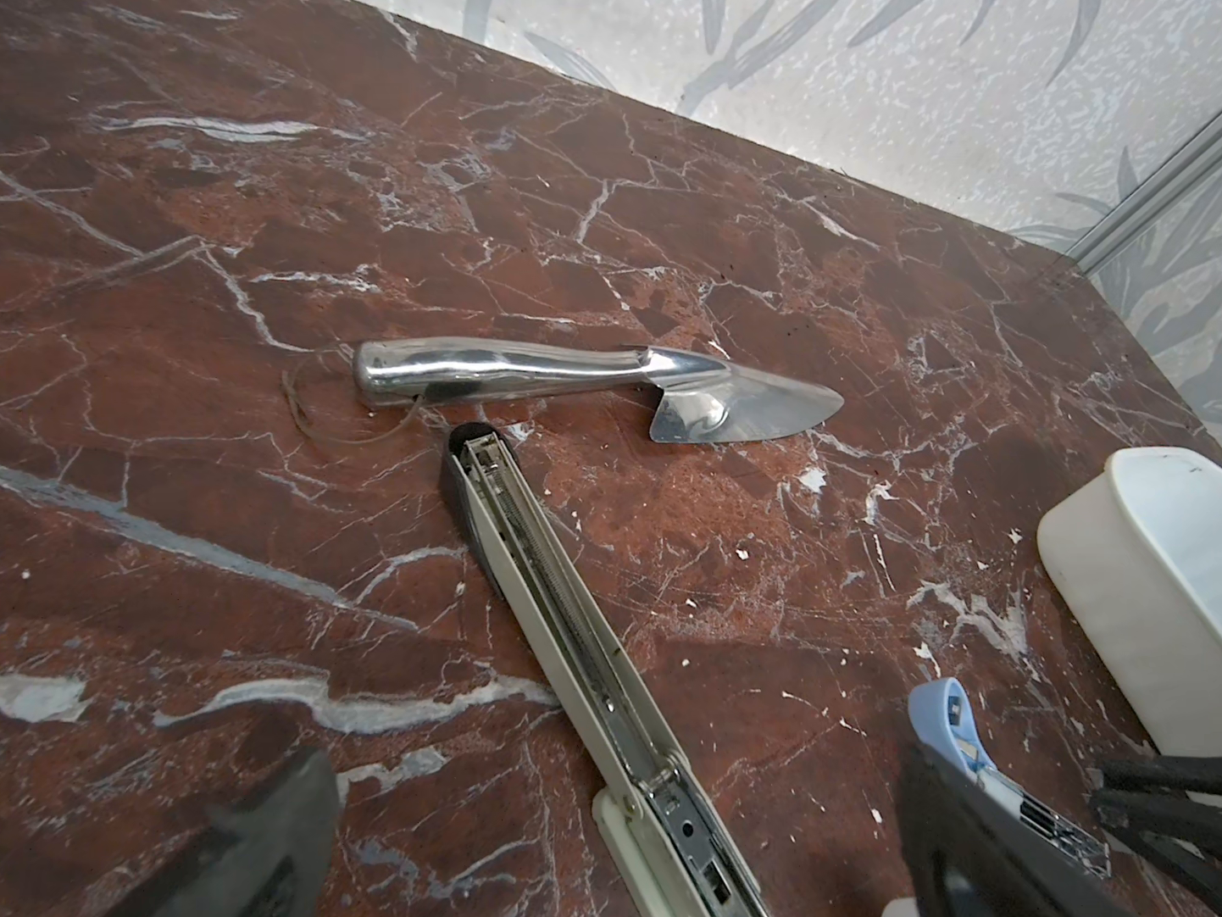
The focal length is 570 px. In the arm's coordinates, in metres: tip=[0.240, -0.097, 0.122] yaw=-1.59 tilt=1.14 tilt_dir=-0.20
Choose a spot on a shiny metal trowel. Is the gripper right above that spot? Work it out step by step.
Shiny metal trowel: at (726, 401)
Where the gripper would land: (472, 847)
Offset right in the picture ≈ 0.109 m
Offset up in the picture ≈ 0.192 m
Picture right, in the arm's axes = (cos(yaw), sin(yaw)) = (cos(-1.59), sin(-1.59)) = (-0.019, -1.000)
Picture up, in the arm's axes = (-sin(yaw), cos(yaw)) = (1.000, -0.019)
Move = offset right · picture right + offset up · picture up = 0.109 · (-0.019, -1.000) + 0.192 · (1.000, -0.019) = (0.190, -0.113) m
Goal = tip + move = (0.240, -0.097) + (0.190, -0.113) = (0.430, -0.210) m
Distance to move = √(0.190² + (-0.113)²) = 0.221 m
Lined up (within 0.02 m)? 0.221 ≥ 0.02, so no
